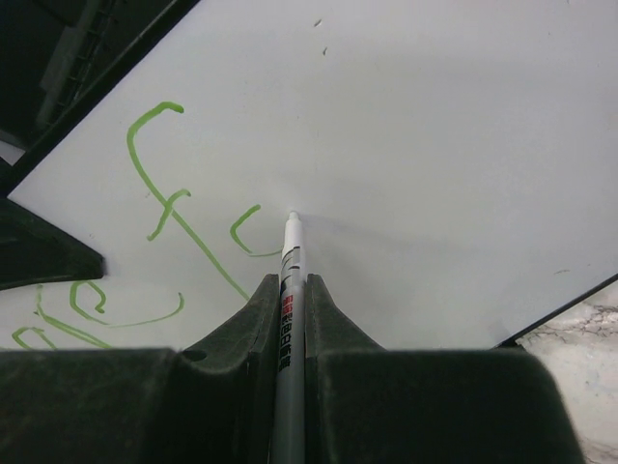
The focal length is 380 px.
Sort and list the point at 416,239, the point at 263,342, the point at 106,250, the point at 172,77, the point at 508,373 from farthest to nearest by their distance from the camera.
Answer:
the point at 416,239 → the point at 106,250 → the point at 172,77 → the point at 263,342 → the point at 508,373

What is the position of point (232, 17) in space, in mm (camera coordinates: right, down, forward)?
(-29, -79, 137)

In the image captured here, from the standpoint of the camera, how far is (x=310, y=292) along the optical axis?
0.397 ft

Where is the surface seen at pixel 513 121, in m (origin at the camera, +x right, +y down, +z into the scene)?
(0.097, -0.054, 0.180)

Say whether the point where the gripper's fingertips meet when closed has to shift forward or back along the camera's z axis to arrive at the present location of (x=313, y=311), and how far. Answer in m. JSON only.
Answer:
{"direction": "back", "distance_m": 0.047}

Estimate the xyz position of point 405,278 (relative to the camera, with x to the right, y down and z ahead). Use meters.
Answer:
(0.057, 0.027, 0.231)

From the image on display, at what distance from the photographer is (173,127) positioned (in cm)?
15.6

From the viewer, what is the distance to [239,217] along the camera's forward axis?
0.185 m

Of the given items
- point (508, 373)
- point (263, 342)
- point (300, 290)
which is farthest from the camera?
point (300, 290)

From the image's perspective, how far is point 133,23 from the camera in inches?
17.52

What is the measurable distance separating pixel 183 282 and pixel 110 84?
0.102m

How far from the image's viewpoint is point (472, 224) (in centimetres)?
21.5

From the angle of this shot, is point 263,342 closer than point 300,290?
Yes

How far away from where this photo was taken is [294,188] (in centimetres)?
18.2

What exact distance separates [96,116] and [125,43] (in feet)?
1.212

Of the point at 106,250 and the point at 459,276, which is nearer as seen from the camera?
the point at 106,250

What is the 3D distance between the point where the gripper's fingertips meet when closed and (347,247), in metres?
0.066

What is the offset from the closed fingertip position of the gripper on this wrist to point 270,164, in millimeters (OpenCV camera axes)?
(-12, -51, 24)

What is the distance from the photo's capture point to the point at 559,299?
0.907ft

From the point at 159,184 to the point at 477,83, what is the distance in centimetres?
14.8

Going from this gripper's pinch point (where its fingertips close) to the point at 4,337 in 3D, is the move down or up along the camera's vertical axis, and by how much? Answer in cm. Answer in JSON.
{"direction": "down", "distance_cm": 3.6}

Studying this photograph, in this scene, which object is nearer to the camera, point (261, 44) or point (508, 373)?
point (508, 373)

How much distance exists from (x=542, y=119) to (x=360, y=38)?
101 millimetres

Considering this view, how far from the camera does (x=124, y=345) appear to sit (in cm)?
21.8

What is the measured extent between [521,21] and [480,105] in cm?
3.5

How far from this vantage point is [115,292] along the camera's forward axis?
0.645ft

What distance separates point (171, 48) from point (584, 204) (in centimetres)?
23.4
